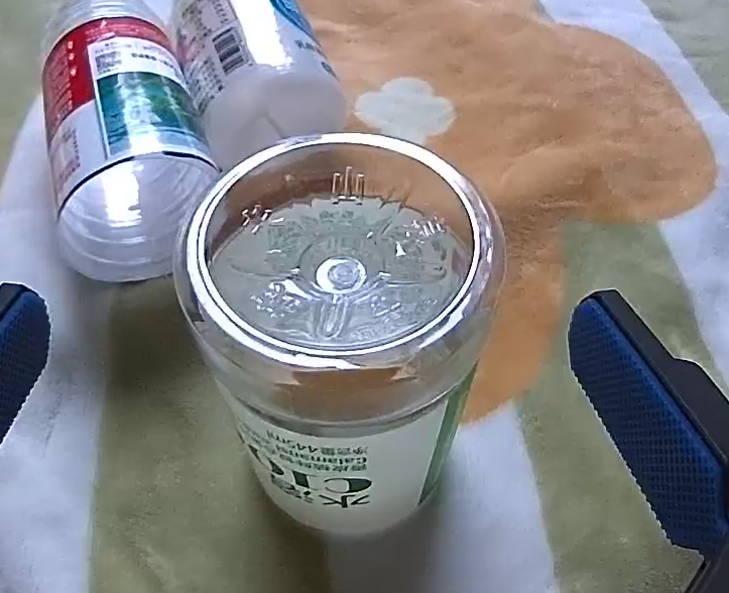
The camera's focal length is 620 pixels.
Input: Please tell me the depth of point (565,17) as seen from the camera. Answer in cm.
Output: Looks like 29.6 cm.
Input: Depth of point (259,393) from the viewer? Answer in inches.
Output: About 4.3 in.
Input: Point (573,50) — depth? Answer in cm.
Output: Roughly 28.0 cm.
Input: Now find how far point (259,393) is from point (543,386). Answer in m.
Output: I'd say 0.122 m.
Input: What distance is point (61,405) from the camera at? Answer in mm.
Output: Roughly 197 mm from the viewpoint.
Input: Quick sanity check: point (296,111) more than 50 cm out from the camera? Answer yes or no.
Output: No.
